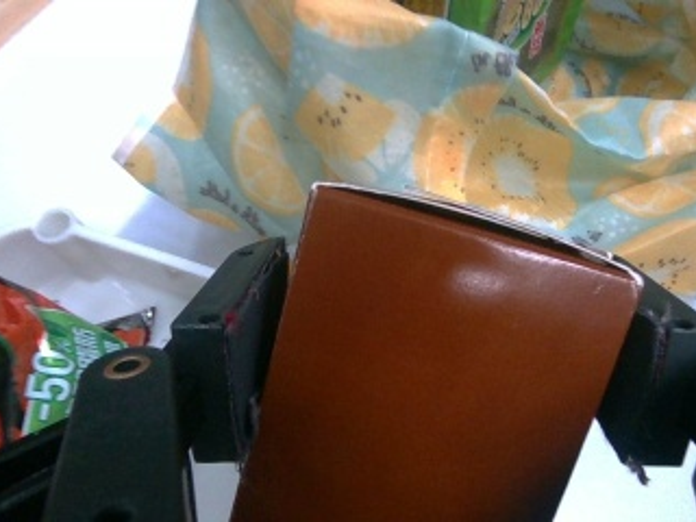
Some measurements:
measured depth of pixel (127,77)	29 cm.
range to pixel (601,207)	15 cm.
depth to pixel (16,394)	14 cm.
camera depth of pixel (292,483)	8 cm.
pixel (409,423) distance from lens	7 cm.
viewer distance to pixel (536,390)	7 cm.
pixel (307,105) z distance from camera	13 cm.
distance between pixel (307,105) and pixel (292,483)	9 cm.
